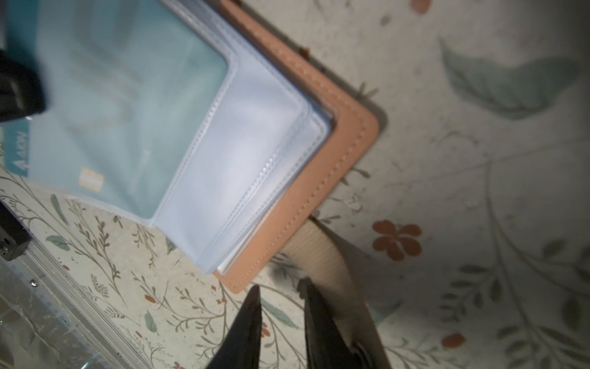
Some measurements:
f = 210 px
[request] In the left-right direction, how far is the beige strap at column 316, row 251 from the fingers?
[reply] Right by 11 mm
